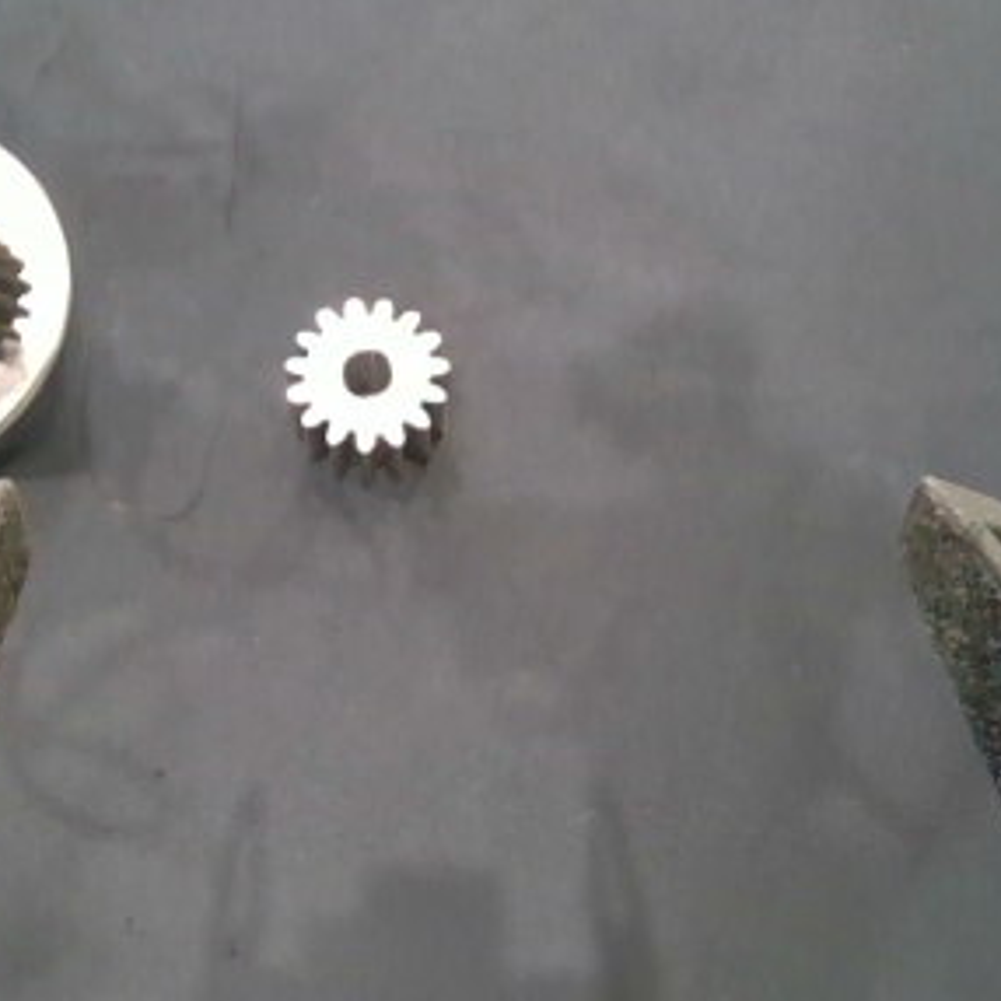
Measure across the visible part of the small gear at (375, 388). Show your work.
Physical size ≈ 4.6 cm
Endpoints: (292, 388), (442, 388)
Apparent size = 442 − 292 = 150 px
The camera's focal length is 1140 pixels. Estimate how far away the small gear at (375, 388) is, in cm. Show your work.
Distance = focal length × physical size ÷ apparent size = 1140 × 4.6 ÷ 150 = 35.0 cm
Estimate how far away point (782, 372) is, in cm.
37.2
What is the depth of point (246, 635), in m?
0.36
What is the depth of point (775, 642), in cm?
35.2
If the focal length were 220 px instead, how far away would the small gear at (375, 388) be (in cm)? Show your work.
Distance = focal length × physical size ÷ apparent size = 220 × 4.6 ÷ 150 = 6.7 cm
